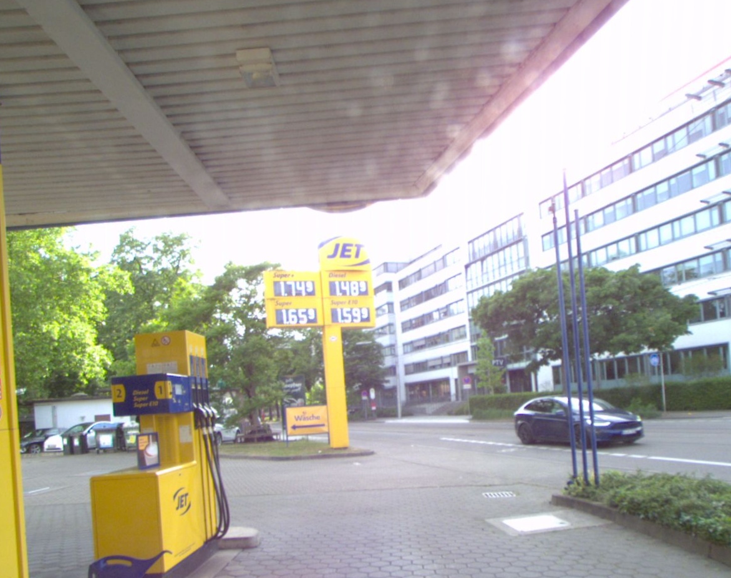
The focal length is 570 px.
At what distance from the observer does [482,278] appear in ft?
207

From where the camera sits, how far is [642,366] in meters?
49.3

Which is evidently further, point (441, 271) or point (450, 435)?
point (441, 271)

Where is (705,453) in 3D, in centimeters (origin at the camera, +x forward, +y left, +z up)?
(1381, -875, -418)

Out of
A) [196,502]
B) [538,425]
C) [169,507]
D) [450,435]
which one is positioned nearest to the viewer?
[169,507]

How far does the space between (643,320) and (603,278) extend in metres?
3.75

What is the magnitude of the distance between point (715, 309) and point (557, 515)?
4110cm

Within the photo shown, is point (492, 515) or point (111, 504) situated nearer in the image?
point (111, 504)

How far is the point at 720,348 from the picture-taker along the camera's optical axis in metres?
42.7

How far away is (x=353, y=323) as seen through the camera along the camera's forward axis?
69.9 ft

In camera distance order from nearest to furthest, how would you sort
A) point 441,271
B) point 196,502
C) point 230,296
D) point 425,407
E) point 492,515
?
point 196,502 < point 492,515 < point 230,296 < point 425,407 < point 441,271

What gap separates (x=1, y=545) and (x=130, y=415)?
2.45 meters

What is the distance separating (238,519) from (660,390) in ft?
99.7

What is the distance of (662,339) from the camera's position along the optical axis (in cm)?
2822

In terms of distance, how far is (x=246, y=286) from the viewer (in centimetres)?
2842

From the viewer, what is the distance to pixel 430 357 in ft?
247

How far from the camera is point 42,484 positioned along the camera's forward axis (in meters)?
16.2

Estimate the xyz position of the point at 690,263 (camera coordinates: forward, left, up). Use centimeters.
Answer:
(4321, -2455, 180)

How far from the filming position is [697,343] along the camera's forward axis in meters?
39.0

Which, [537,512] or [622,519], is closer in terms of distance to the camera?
[622,519]

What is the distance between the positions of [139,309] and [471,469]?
167 feet

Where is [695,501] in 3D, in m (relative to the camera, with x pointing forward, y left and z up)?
(5.85, -3.66, -2.32)

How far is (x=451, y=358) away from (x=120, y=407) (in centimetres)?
6733
